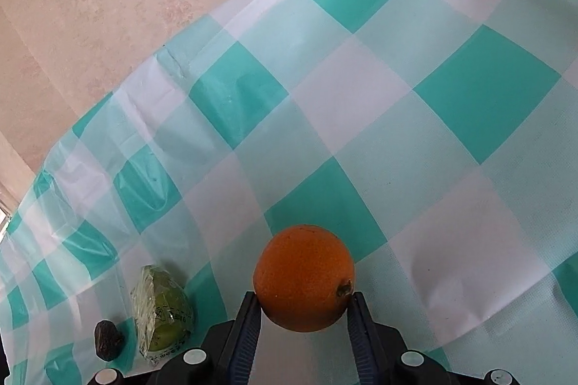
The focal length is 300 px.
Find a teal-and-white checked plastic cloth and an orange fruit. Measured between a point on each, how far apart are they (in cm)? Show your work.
Teal-and-white checked plastic cloth: at (469, 94), depth ≈ 11.2 cm
Orange fruit: at (303, 274), depth ≈ 10.8 cm
Gap across the image ≈ 10.8 cm
Depth gap = 11.2 - 10.8 = 0.4 cm
Distance = sqrt(gap across the image^2 + depth gap^2) = sqrt(10.8^2 + 0.4^2) = 10.8 cm
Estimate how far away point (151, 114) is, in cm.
19.9
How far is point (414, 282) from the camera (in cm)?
12.8
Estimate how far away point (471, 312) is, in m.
0.107
